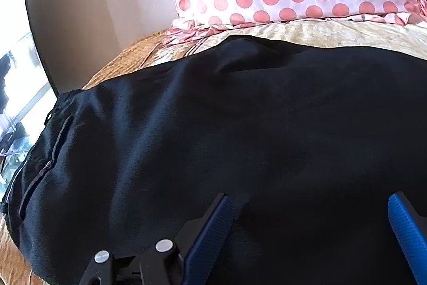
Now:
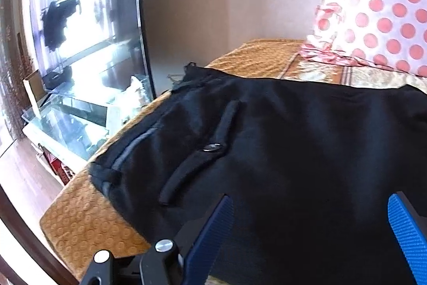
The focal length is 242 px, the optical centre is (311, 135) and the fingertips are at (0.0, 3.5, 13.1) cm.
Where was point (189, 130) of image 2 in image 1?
[43, 155]
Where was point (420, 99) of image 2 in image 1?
[239, 47]
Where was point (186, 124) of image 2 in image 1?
[42, 150]
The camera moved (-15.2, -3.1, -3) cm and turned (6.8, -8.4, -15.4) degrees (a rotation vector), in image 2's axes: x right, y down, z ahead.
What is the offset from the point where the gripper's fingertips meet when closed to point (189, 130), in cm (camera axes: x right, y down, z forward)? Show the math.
Match in image 1: (43, 155)
Lens distortion: too large to triangulate
Estimated depth ≈ 20.2 cm
Right of the camera ≈ -11.1 cm
Down from the camera ≈ -0.4 cm
From the fingertips = (right, down, depth) − fingertips = (-11.1, -0.4, 20.2) − (0.0, 3.5, 13.1) = (-11.1, -3.9, 7.1) cm
Between the fingers? no
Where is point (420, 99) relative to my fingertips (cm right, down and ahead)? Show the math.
Match in image 1: (239, 47)
Lens distortion: too large to triangulate
Estimated depth ≈ 27.8 cm
Right of the camera ≈ 13.7 cm
Down from the camera ≈ -4.4 cm
From the fingertips = (right, down, depth) − fingertips = (13.7, -4.4, 27.8) − (0.0, 3.5, 13.1) = (13.7, -7.9, 14.7) cm
Between the fingers? no
